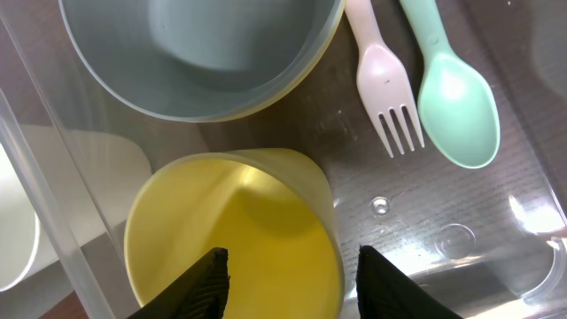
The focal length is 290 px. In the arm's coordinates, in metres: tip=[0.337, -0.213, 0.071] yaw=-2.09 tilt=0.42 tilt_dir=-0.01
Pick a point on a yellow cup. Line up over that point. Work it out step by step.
Yellow cup: pixel (243, 200)
Spot straight below the gripper: (310, 209)
Gap right in the image: about -0.039 m
Gap up in the image: about 0.003 m
Image right, in the arm's axes = (cos(yaw), sin(yaw)) = (cos(-2.09), sin(-2.09)) = (-0.496, -0.868)
Image up, in the arm's axes = (-sin(yaw), cos(yaw)) = (0.868, -0.496)
Move = gap right * image right + gap up * image up = -0.039 * (-0.496, -0.868) + 0.003 * (0.868, -0.496) = (0.022, 0.032) m
Goal = tip + move = (0.337, -0.213) + (0.022, 0.032) = (0.359, -0.181) m
Distance to move = sqrt(0.022^2 + 0.032^2) = 0.039 m
Lined up before moving (within 0.02 m)? 0.039 >= 0.02, so no
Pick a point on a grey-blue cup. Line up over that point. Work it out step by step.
Grey-blue cup: pixel (198, 60)
Spot straight below the gripper: (310, 209)
Gap right in the image: about -0.063 m
Gap up in the image: about 0.082 m
Image right, in the arm's axes = (cos(yaw), sin(yaw)) = (cos(-2.09), sin(-2.09)) = (-0.496, -0.868)
Image up, in the arm's axes = (-sin(yaw), cos(yaw)) = (0.868, -0.496)
Move = gap right * image right + gap up * image up = -0.063 * (-0.496, -0.868) + 0.082 * (0.868, -0.496) = (0.102, 0.014) m
Goal = tip + move = (0.337, -0.213) + (0.102, 0.014) = (0.439, -0.199) m
Distance to move = sqrt(0.102^2 + 0.014^2) = 0.103 m
Lined up before moving (within 0.02 m)? 0.103 >= 0.02, so no
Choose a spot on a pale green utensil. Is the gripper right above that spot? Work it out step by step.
Pale green utensil: pixel (455, 101)
Spot straight below the gripper: (310, 209)
Gap right in the image: about 0.073 m
Gap up in the image: about 0.059 m
Image right, in the arm's axes = (cos(yaw), sin(yaw)) = (cos(-2.09), sin(-2.09)) = (-0.496, -0.868)
Image up, in the arm's axes = (-sin(yaw), cos(yaw)) = (0.868, -0.496)
Move = gap right * image right + gap up * image up = 0.073 * (-0.496, -0.868) + 0.059 * (0.868, -0.496) = (0.015, -0.093) m
Goal = tip + move = (0.337, -0.213) + (0.015, -0.093) = (0.352, -0.306) m
Distance to move = sqrt(0.015^2 + (-0.093)^2) = 0.094 m
Lined up (within 0.02 m)? 0.094 >= 0.02, so no
